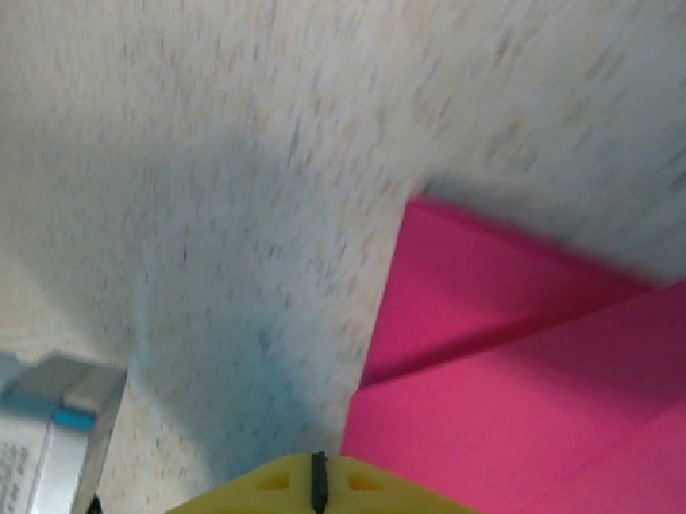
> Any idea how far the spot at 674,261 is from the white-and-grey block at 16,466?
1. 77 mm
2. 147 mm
2. 147 mm
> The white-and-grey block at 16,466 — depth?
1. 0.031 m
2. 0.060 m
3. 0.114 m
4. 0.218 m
3. 0.114 m
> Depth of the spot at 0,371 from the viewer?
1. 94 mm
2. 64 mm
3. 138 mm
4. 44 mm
3. 138 mm
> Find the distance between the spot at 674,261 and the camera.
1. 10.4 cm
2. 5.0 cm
1. 10.4 cm
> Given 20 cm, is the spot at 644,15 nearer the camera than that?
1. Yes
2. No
1. Yes
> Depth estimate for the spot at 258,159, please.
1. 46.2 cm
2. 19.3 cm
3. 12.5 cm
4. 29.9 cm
2. 19.3 cm
